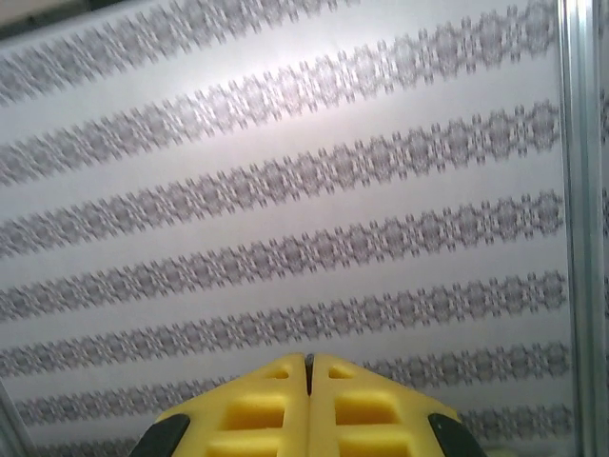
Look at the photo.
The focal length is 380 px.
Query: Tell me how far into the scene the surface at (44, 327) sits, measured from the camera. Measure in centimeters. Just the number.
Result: 78.6
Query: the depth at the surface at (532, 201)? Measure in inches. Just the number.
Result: 22.9
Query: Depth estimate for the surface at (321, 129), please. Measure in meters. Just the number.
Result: 0.598
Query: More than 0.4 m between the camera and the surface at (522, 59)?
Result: Yes.
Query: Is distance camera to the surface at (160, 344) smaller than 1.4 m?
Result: Yes.
